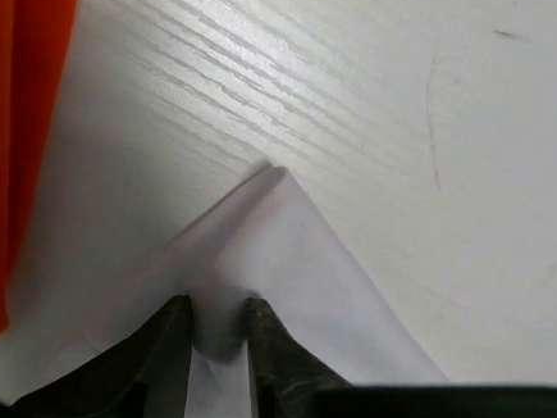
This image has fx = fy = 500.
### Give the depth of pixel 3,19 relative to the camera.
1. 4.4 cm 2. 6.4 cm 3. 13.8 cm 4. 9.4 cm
4.

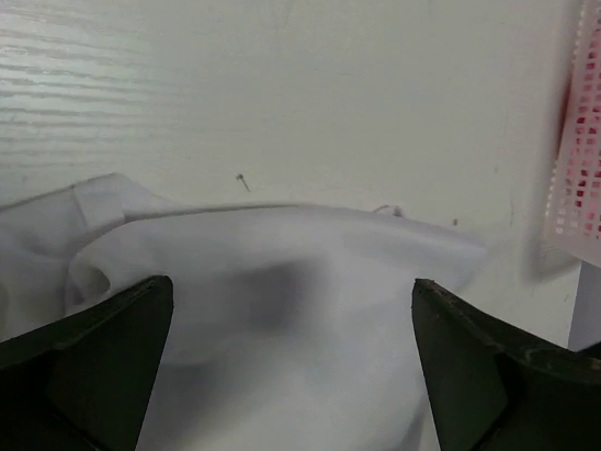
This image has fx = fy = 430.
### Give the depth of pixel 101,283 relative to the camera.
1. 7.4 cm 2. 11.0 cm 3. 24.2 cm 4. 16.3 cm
4.

